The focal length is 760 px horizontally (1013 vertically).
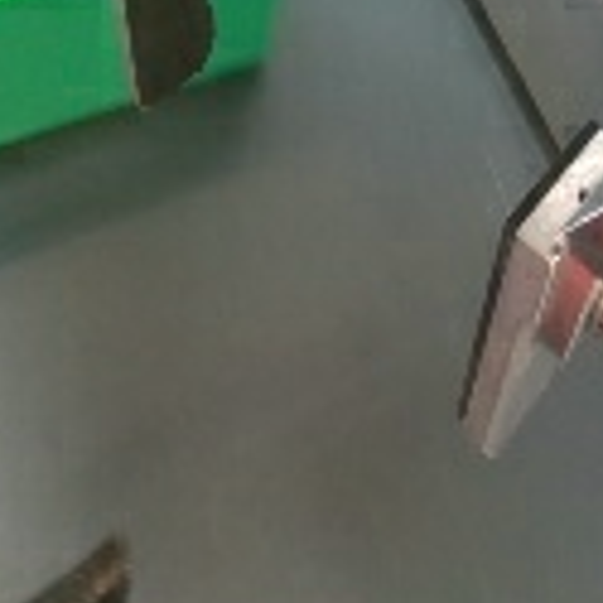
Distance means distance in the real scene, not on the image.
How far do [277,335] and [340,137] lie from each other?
7.0cm

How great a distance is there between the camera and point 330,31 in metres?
0.308

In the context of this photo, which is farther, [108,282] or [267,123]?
[267,123]

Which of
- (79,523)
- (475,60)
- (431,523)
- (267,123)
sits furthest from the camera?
(475,60)

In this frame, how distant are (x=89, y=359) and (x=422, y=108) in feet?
0.501

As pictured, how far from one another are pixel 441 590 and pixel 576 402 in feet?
0.256

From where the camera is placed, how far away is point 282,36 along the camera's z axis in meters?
0.301

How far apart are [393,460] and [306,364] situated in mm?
37

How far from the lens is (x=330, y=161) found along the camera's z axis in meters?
0.284

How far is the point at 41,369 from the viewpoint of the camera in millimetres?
227

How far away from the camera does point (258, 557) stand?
222 millimetres

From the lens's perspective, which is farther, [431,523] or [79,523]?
[431,523]

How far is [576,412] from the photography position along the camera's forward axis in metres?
0.269

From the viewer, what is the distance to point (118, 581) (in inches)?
5.56

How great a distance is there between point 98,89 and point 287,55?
0.077 m

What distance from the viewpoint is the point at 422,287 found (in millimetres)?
273

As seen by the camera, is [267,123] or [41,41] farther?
[267,123]

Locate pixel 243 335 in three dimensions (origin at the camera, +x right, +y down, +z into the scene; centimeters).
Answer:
(-1.9, 0.9, 24.8)

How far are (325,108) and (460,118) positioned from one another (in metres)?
0.057

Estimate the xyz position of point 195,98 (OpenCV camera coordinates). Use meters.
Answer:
(-0.039, -0.056, 0.279)

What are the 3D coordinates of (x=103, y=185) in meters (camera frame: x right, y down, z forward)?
(-0.067, -0.029, 0.256)

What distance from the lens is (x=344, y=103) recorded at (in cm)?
29.6

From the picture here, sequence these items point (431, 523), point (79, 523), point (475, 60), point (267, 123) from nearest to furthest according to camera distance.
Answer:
point (79, 523), point (431, 523), point (267, 123), point (475, 60)
